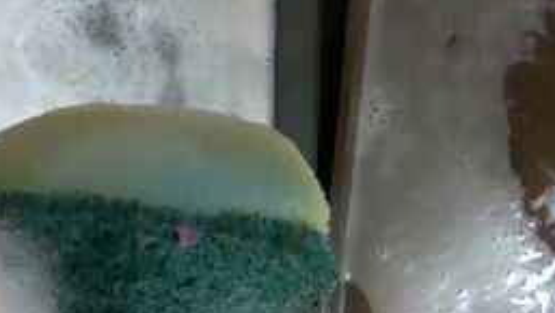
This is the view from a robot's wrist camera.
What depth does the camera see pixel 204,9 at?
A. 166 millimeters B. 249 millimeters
B. 249 millimeters
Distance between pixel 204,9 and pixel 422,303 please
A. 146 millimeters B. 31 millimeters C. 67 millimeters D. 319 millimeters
A. 146 millimeters
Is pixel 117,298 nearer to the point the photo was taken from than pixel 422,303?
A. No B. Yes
B. Yes
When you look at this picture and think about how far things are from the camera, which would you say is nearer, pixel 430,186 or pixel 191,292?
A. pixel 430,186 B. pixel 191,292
B. pixel 191,292
